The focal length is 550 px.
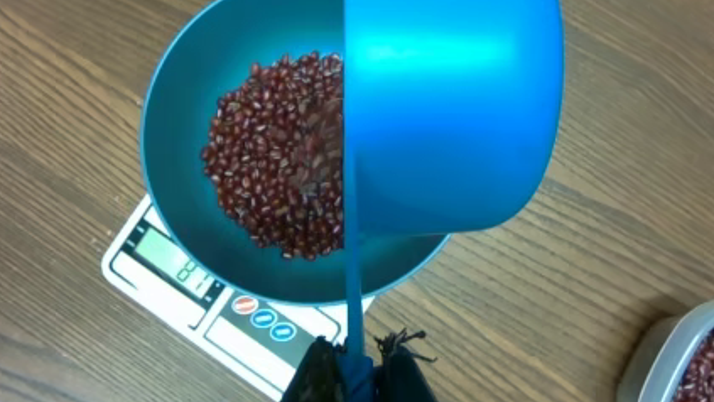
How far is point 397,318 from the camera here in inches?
14.36

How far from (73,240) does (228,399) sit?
143mm

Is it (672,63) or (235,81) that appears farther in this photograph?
(672,63)

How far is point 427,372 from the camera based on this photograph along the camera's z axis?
1.190 ft

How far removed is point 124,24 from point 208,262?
203mm

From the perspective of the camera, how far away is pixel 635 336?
0.37m

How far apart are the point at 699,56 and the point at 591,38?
0.08 metres

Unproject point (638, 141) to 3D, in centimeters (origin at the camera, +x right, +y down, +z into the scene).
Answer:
(20.0, -4.3, 37.9)

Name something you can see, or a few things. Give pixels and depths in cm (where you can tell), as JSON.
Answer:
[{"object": "blue scoop", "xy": [451, 70]}, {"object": "beans", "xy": [269, 174], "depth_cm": 31.8}]

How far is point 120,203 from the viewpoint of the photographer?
364 mm

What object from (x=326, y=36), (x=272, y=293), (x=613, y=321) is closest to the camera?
(x=272, y=293)

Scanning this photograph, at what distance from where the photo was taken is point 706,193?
0.38 m

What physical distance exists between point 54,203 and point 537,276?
32.3cm

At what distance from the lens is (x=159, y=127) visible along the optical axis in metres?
0.28

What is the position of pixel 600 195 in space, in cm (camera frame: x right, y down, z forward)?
(16.9, -0.4, 37.5)

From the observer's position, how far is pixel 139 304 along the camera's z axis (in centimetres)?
36.0

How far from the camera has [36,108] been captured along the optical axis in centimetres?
36.6

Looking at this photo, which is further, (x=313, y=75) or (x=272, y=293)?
(x=313, y=75)
